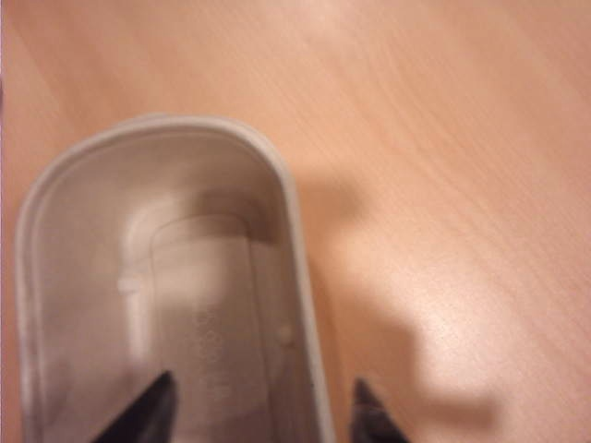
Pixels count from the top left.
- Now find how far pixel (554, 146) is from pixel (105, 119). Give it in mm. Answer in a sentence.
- The distance separating pixel (105, 119) and pixel (554, 146) is roughly 228 millimetres.
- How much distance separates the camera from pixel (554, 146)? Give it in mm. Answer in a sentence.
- Pixel (554, 146) appears at a camera distance of 193 millimetres.
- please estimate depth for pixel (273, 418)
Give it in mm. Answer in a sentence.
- Relative to the camera, pixel (273, 418) sits at a depth of 193 millimetres.
